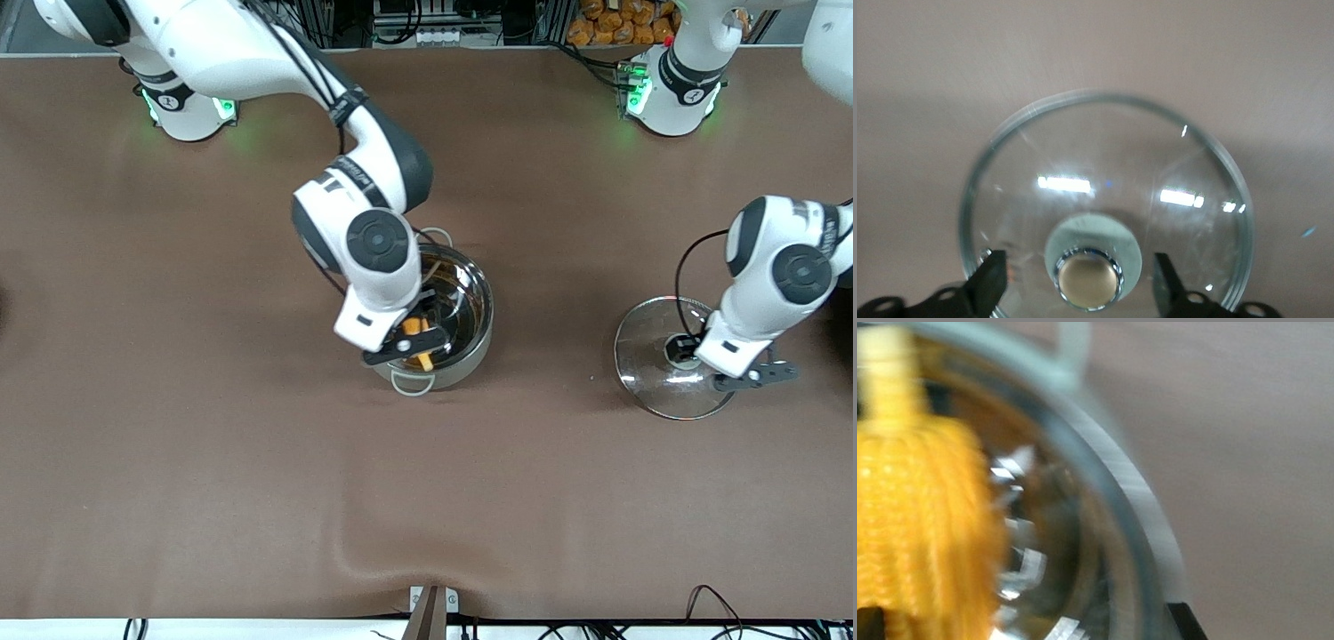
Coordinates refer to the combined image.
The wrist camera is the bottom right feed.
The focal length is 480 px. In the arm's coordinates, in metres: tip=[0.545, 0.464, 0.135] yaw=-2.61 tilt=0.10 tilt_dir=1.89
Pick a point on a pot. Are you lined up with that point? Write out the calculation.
Pot: pixel (1133, 510)
Going straight down, the gripper lands at: (1037, 529)
Offset right in the image ≈ 0.038 m
Offset up in the image ≈ 0.032 m
Image right, in the arm's axes = (cos(yaw), sin(yaw)) = (cos(-2.61), sin(-2.61)) = (-0.862, -0.507)
Image up, in the arm's axes = (-sin(yaw), cos(yaw)) = (0.507, -0.862)
Move = offset right × image right + offset up × image up = 0.038 × (-0.862, -0.507) + 0.032 × (0.507, -0.862) = (-0.017, -0.047) m
Goal = tip + move = (0.545, 0.464) + (-0.017, -0.047) = (0.528, 0.417) m
Length of the move = √((-0.017)² + (-0.047)²) = 0.050 m
Lined up (within 0.02 m)? 0.050 ≥ 0.02, so no
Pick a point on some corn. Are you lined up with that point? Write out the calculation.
Corn: pixel (915, 510)
Going straight down, the gripper lands at: (1037, 529)
Offset right in the image ≈ -0.034 m
Offset up in the image ≈ 0.039 m
Image right, in the arm's axes = (cos(yaw), sin(yaw)) = (cos(-2.61), sin(-2.61)) = (-0.862, -0.507)
Image up, in the arm's axes = (-sin(yaw), cos(yaw)) = (0.507, -0.862)
Move = offset right × image right + offset up × image up = -0.034 × (-0.862, -0.507) + 0.039 × (0.507, -0.862) = (0.049, -0.016) m
Goal = tip + move = (0.545, 0.464) + (0.049, -0.016) = (0.594, 0.448) m
Length of the move = √(0.049² + (-0.016)²) = 0.052 m
Lined up (within 0.02 m)? 0.052 ≥ 0.02, so no
